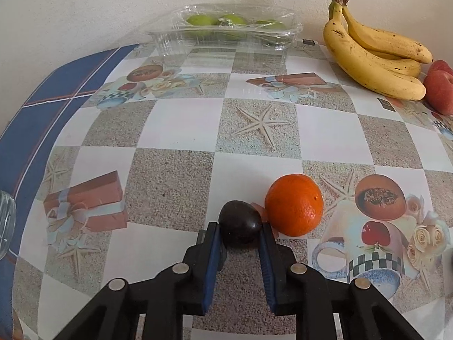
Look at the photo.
**How wide do my fingers need to spread to hold the dark round fruit at x=239, y=221?**
Around 2.3cm, I'd say.

**Work out how far the orange at x=293, y=199 is from the dark round fruit at x=239, y=221.**
That's roughly 3.1cm.

**How far away from the viewer does the dark round fruit at x=239, y=221 sit?**
10.9cm or so.

